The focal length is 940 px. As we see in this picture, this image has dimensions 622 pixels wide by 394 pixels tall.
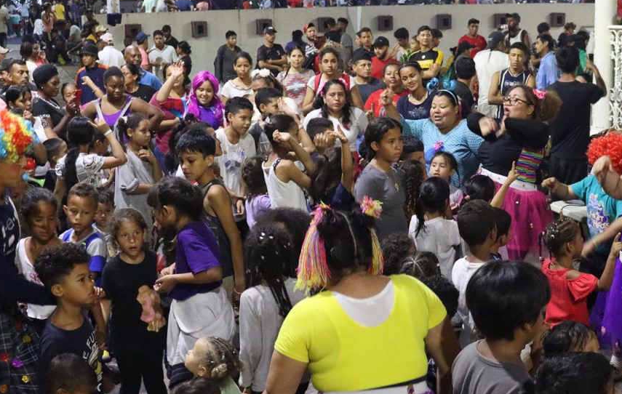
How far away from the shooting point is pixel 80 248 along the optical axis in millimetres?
4235

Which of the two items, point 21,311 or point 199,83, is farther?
point 199,83

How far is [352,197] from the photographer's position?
6077 millimetres

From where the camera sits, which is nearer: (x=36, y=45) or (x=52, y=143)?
(x=52, y=143)

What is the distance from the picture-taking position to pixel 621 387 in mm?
5456

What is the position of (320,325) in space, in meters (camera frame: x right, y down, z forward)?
(0.03, 0.42, 3.09)

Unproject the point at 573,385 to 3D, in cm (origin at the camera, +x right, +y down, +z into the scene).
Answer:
(79, 57, 282)

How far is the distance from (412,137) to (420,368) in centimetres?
411

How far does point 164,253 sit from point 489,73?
228 inches

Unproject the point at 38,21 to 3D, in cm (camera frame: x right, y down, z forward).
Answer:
(-732, -473, 2554)

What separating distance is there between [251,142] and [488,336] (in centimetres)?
409

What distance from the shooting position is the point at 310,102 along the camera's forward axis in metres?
8.99

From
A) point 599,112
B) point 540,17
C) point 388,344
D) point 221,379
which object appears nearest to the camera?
point 388,344

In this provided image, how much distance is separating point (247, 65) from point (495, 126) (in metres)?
3.53

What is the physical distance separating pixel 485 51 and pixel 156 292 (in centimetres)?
643

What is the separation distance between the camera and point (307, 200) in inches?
255

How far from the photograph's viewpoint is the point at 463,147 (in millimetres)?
6803

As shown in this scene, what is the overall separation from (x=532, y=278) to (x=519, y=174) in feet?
10.00

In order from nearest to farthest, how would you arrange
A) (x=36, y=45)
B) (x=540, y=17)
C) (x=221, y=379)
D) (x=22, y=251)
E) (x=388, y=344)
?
(x=388, y=344) < (x=221, y=379) < (x=22, y=251) < (x=36, y=45) < (x=540, y=17)

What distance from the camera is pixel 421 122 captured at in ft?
23.9

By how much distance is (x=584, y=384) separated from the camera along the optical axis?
2.82m

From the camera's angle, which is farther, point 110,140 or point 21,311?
point 110,140

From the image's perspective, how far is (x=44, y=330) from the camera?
14.1 ft
